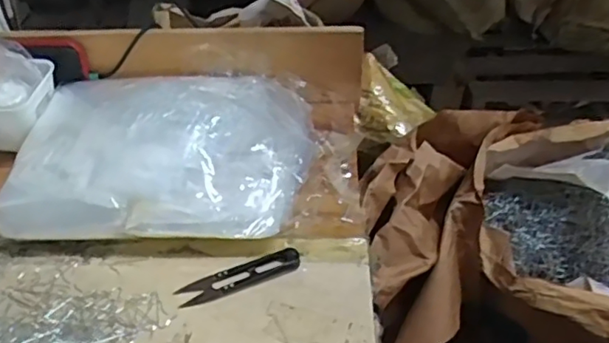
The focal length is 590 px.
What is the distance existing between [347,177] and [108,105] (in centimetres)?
23.1

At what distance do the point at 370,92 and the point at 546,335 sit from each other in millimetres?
325

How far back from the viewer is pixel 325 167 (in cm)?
56.4

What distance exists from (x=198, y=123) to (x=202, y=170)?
0.162 ft

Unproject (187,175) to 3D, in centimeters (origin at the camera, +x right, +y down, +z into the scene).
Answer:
(-9.8, 0.3, 49.2)

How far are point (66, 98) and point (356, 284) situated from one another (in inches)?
13.33

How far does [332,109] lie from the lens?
0.622 meters

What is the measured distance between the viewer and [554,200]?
2.081 ft

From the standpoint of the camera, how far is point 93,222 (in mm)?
483

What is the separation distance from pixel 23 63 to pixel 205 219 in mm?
262

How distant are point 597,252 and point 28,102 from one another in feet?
1.891

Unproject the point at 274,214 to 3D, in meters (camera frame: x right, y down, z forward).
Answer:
(-0.025, 0.035, 0.489)

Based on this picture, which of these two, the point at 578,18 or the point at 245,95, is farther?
the point at 578,18

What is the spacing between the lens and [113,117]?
1.723 feet

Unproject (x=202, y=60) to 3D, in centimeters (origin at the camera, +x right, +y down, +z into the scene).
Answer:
(-10.6, -11.4, 61.6)

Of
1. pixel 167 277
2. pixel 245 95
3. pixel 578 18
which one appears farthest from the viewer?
pixel 578 18

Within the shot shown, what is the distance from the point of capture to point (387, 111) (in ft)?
2.324

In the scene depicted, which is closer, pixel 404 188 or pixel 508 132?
pixel 404 188

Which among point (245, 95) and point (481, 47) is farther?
point (481, 47)

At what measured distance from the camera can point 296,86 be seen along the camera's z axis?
1.937 ft

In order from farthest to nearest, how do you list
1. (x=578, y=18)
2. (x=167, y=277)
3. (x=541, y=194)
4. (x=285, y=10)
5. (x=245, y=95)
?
(x=578, y=18)
(x=285, y=10)
(x=541, y=194)
(x=245, y=95)
(x=167, y=277)

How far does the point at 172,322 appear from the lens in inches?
17.45

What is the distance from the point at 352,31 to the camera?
593 millimetres
